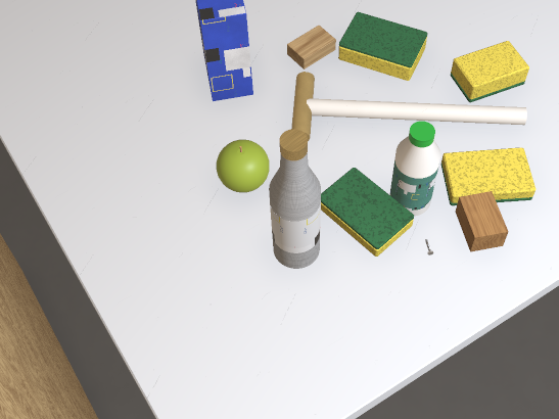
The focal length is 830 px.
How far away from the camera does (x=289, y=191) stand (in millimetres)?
925

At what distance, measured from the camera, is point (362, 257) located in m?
1.064

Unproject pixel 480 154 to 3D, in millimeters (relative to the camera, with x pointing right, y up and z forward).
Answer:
(269, 73, 1113)

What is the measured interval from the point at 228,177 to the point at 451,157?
0.299m

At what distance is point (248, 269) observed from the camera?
1.059m

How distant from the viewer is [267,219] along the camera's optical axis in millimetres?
1098

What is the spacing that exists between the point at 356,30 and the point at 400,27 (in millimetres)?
65

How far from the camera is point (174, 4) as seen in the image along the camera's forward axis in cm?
132.0

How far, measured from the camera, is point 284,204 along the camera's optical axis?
3.080 ft

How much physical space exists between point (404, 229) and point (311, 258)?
0.127m

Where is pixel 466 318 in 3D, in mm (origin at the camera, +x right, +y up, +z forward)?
(226, -131, 1015)

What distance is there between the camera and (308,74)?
1.197 meters

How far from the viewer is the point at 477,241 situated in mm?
1043

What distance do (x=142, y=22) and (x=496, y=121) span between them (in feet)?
1.855
